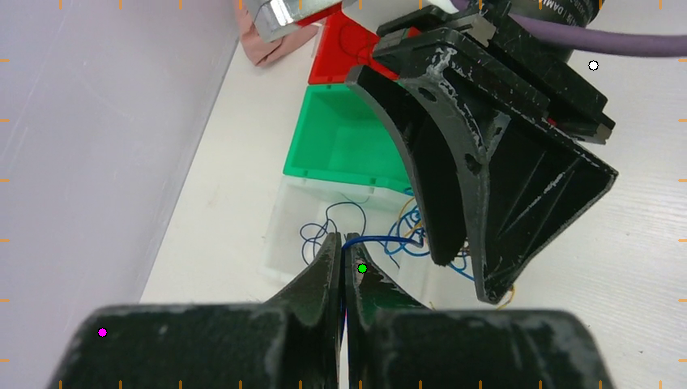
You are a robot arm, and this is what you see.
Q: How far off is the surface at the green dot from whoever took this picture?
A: About 10.2 centimeters.
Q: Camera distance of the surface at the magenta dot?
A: Roughly 3.2 centimeters.
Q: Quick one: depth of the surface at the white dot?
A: Around 36.6 centimeters.
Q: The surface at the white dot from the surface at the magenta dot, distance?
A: roughly 46.1 centimeters
